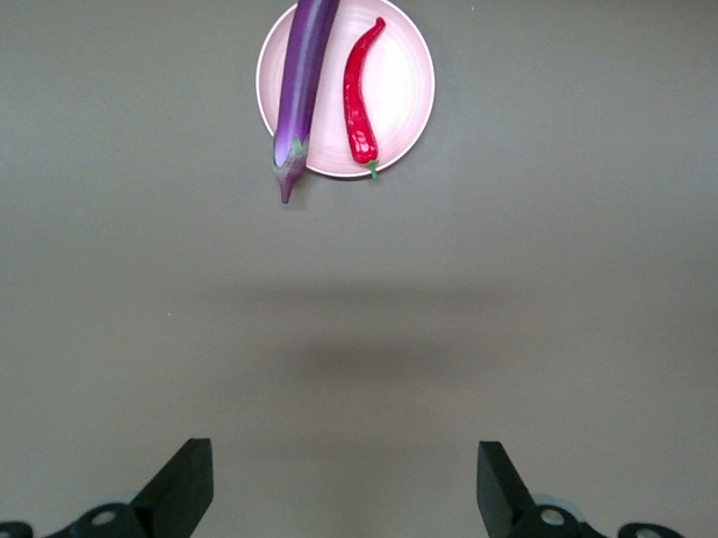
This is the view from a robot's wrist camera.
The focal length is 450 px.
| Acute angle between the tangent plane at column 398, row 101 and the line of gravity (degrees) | 87 deg |
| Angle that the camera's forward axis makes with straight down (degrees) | 9 deg |
